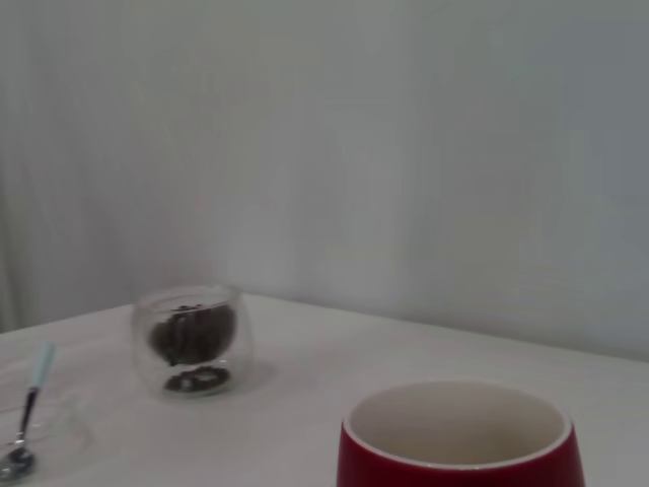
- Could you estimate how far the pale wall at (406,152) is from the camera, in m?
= 0.609
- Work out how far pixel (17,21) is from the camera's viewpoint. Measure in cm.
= 116.7
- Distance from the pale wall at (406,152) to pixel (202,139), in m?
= 0.329
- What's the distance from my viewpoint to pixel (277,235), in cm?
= 75.0
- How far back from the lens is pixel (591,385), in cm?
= 45.4
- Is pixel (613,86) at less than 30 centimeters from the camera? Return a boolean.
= false
